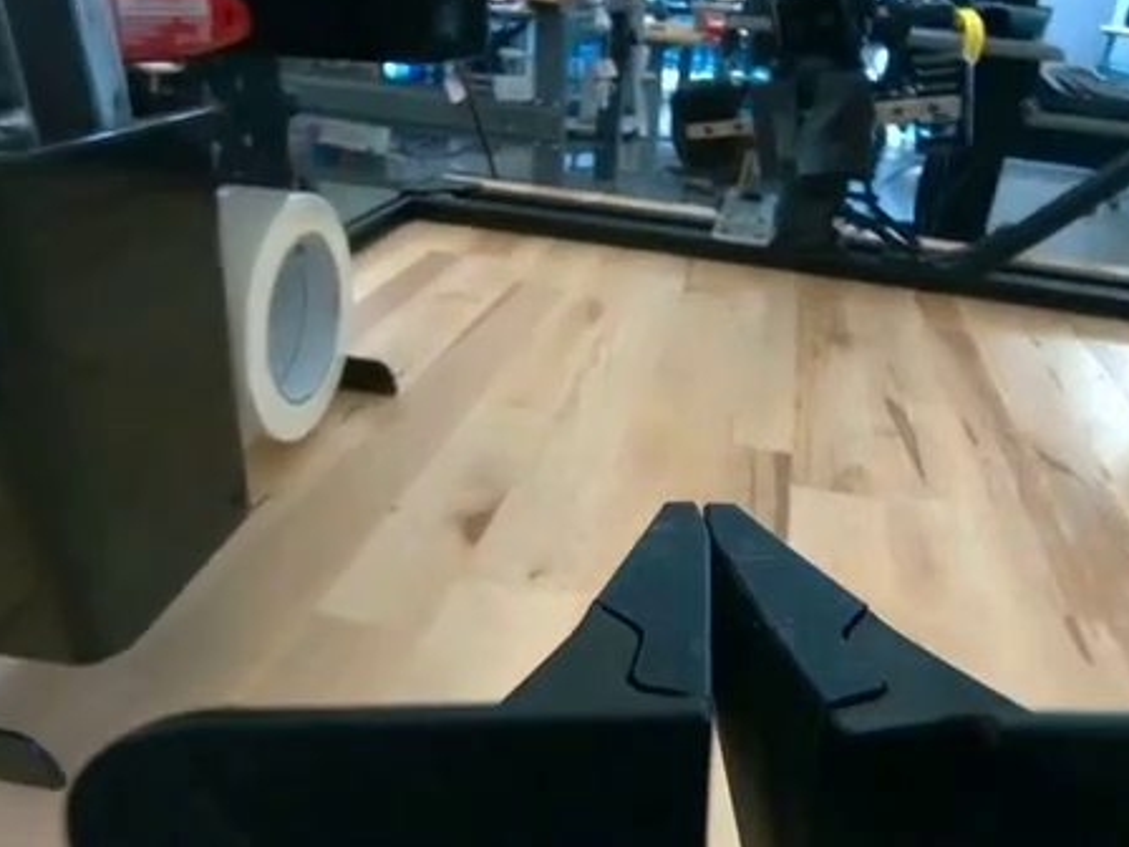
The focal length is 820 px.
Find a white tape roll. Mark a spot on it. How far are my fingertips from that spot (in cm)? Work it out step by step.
Where the fingertips would meet: pixel (714, 549), depth ≈ 11.0 cm
White tape roll: pixel (283, 238), depth ≈ 35.0 cm
Ahead = object depth - fingertip depth = 35.0 - 11.0 = 24.0 cm
Right of the fingertips ≈ -16.3 cm
Down from the fingertips ≈ -9.2 cm
Total distance = sqrt(ahead^2 + right^2 + down^2) = sqrt(24.0^2 + (-16.3)^2 + (-9.2)^2) = 30.4 cm
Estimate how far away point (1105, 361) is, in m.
0.605
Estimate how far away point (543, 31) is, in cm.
206.6
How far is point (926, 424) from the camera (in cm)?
48.5
